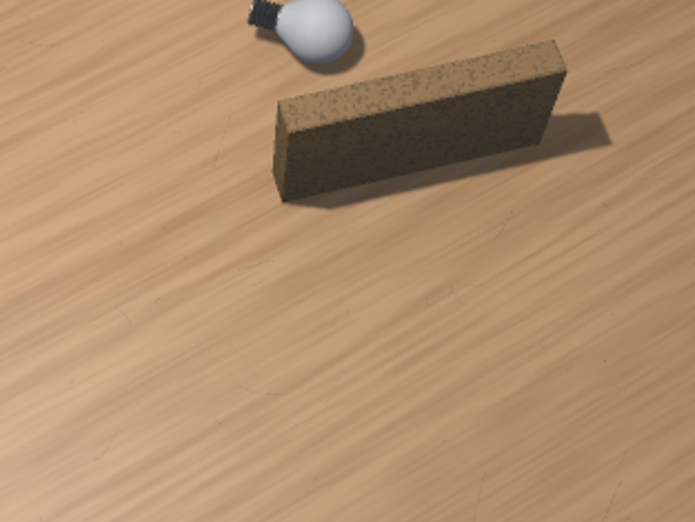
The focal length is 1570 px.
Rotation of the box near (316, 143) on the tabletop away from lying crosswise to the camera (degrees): 17
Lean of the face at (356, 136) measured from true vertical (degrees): 0
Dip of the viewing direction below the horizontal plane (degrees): 65
